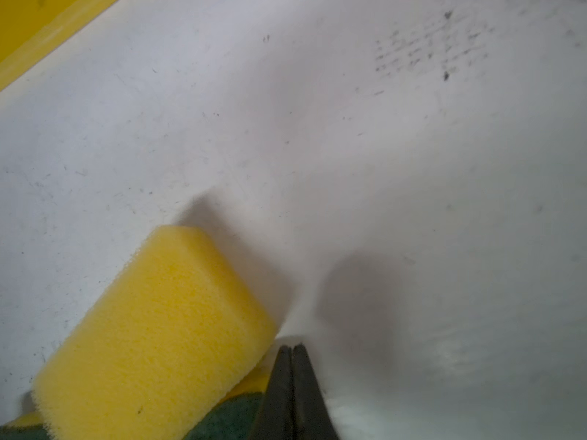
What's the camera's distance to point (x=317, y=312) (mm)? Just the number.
116
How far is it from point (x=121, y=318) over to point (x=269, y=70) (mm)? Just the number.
133
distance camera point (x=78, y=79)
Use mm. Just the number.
162
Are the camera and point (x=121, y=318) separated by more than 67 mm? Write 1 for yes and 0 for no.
1
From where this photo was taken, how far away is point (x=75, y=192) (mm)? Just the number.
156
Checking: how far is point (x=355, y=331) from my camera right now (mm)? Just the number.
112
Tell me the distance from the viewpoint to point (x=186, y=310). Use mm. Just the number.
105
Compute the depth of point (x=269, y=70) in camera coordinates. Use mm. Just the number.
127
